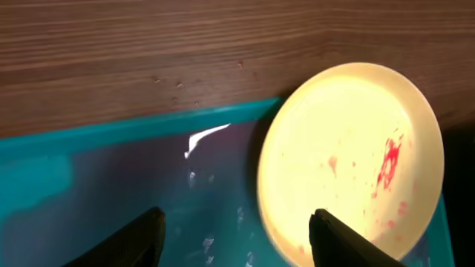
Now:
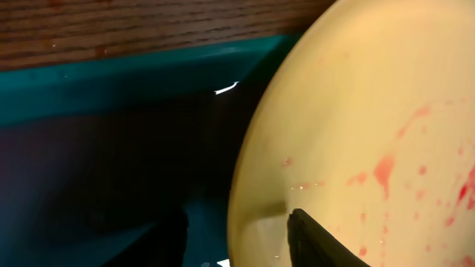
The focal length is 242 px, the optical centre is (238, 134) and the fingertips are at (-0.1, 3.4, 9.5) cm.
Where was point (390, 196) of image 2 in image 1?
[337, 177]
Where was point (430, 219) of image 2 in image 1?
[362, 192]
